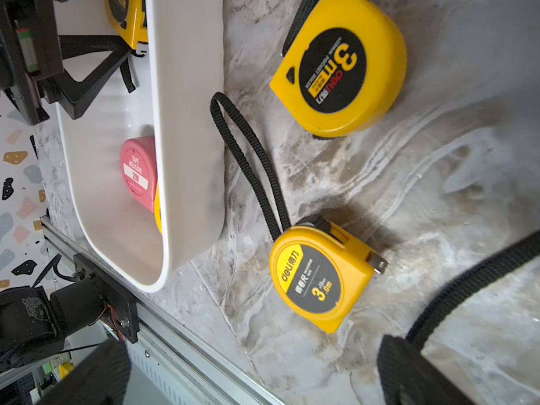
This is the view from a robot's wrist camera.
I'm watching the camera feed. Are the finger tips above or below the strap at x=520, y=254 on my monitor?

Below

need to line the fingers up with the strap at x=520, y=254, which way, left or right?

Right

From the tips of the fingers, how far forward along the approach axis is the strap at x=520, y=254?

1.4 in

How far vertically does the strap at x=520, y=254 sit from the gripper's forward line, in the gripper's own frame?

Up 0.3 in

